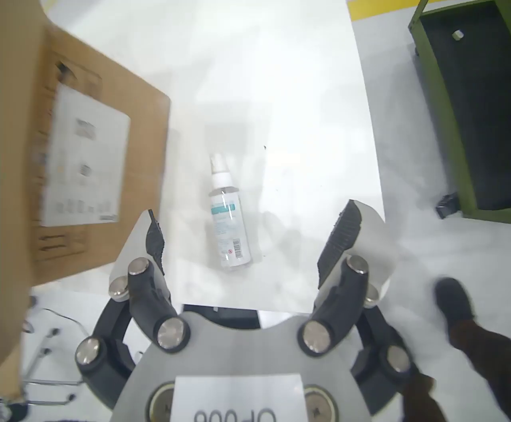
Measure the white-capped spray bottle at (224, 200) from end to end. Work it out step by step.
Actual size ≈ 15.1 cm
Edge pixels: (216, 153), (237, 267)
Apparent size = √((237 - 216)² + (267 - 153)²) = 116 px
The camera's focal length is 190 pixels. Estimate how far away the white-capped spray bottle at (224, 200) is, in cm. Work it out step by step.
Depth = focal length × actual size / apparent size = 190 × 15.1 / 116 = 24.7 cm
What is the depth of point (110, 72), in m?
0.196
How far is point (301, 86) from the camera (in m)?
0.222
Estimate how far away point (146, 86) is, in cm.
24.2
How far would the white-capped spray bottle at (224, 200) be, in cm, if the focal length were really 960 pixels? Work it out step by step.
Depth = focal length × actual size / apparent size = 960 × 15.1 / 116 = 125.0 cm
